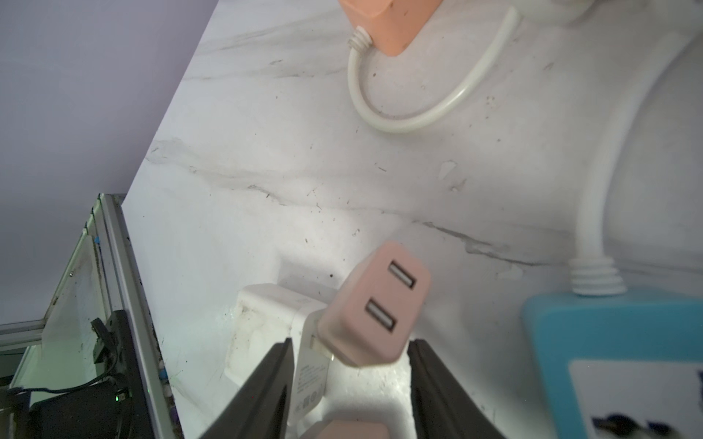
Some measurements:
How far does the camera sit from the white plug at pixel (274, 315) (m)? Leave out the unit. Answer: 0.137
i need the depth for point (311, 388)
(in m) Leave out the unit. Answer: 0.136
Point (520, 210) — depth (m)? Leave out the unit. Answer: 0.112
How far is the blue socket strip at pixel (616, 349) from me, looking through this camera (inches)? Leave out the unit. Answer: 2.8
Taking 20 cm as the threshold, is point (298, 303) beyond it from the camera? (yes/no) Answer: No
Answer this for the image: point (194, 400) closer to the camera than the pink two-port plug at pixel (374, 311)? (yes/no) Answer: No
